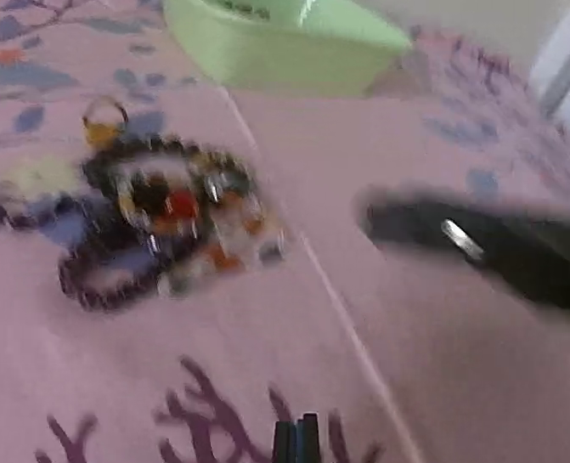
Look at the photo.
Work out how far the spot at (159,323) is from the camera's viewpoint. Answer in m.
about 0.180 m
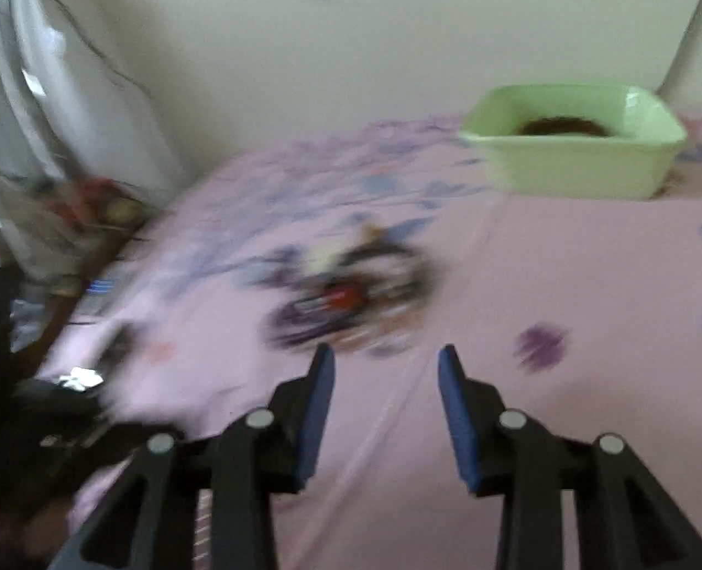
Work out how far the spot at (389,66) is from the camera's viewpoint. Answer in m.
about 0.364 m
